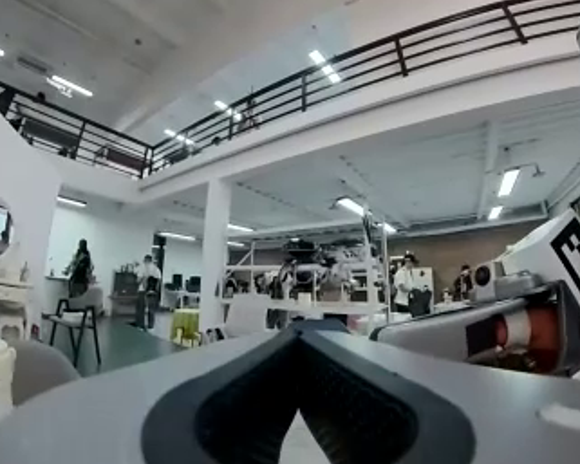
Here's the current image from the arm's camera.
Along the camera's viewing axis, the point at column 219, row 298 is 3.33 meters out.
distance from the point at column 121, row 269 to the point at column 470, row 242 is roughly 7.60 meters
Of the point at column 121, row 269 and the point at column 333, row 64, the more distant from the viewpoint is the point at column 121, row 269.
